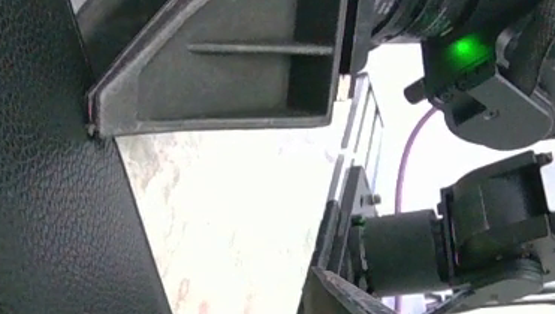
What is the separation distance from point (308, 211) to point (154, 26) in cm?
29.0

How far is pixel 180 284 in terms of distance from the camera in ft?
0.856

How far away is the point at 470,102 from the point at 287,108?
0.409ft

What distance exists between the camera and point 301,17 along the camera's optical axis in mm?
213

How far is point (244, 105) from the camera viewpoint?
207 millimetres

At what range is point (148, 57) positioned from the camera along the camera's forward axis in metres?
0.176

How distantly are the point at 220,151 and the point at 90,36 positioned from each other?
0.137 meters

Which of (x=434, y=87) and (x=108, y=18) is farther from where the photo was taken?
(x=434, y=87)

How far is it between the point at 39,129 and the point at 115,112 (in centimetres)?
2.9

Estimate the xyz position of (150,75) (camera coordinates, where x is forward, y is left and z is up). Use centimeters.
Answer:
(17.9, 3.6, 2.3)

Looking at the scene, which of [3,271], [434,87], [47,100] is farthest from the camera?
[434,87]

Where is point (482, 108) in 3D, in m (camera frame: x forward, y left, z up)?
(0.311, -0.088, 0.021)

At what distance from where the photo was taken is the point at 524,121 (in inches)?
12.38

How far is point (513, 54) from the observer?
0.985ft

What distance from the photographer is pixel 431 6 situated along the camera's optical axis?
283 millimetres

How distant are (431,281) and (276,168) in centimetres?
15.5

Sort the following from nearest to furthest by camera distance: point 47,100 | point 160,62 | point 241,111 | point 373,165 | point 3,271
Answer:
point 3,271, point 47,100, point 160,62, point 241,111, point 373,165

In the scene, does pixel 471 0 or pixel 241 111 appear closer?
pixel 241 111

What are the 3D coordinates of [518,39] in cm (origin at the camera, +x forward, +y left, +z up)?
(29.9, -9.9, 4.9)

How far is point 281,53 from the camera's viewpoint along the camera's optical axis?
20.6 cm

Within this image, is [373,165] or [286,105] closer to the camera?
[286,105]

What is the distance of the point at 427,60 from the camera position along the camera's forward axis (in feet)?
1.070
